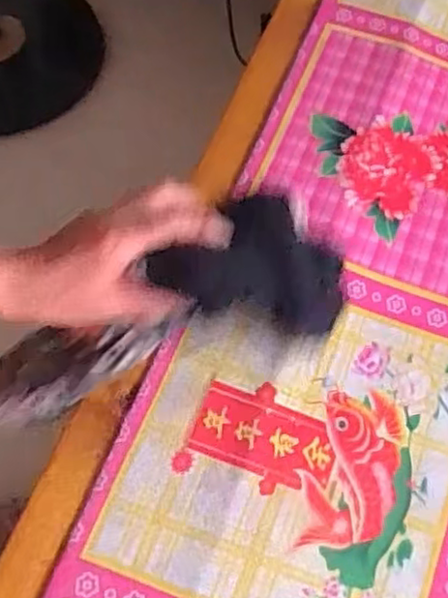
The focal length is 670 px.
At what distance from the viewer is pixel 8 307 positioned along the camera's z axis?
1.537 ft

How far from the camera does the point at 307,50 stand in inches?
23.77

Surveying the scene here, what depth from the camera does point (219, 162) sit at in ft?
1.838

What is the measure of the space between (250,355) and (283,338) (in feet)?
0.092

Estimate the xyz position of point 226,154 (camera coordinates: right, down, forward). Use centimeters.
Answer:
(0.4, -12.2, 56.4)

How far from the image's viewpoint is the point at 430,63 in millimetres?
593

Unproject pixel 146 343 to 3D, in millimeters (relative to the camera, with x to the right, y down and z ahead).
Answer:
(-54, 31, 503)

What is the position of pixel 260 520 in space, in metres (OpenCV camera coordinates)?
(0.027, 0.149, 0.465)

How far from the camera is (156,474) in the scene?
1.581 ft

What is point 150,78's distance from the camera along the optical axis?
146.9cm

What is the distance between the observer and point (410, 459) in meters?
0.472

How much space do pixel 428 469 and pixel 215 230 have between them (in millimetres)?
225

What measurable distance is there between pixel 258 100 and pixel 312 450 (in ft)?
0.985

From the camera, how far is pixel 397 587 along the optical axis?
443 mm

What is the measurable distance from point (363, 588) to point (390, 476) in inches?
2.93

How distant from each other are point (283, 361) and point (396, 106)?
253mm

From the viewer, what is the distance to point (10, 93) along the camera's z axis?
4.838 ft

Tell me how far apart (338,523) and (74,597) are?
0.580 ft
